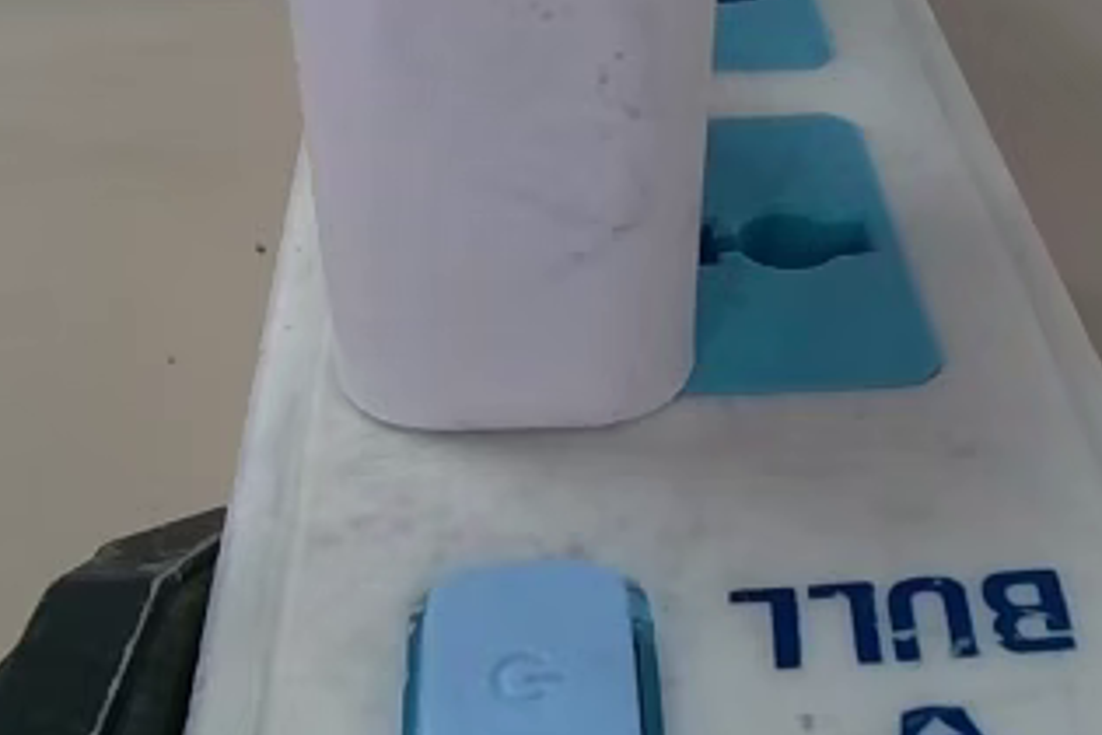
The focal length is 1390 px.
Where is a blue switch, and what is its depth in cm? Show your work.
Position in the image: (533, 729)
Endpoints: (414, 731), (645, 731)
Span in pixels = 645 − 414 = 231 px
Actual span ≈ 1.1 cm
Depth = focal length × actual span / span in pixels = 1390 × 1.1 / 231 = 6.6 cm
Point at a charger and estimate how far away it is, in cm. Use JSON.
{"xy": [498, 1], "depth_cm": 6.8}
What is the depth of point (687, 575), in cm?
7.5
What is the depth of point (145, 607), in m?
0.077
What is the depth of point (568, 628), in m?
0.070
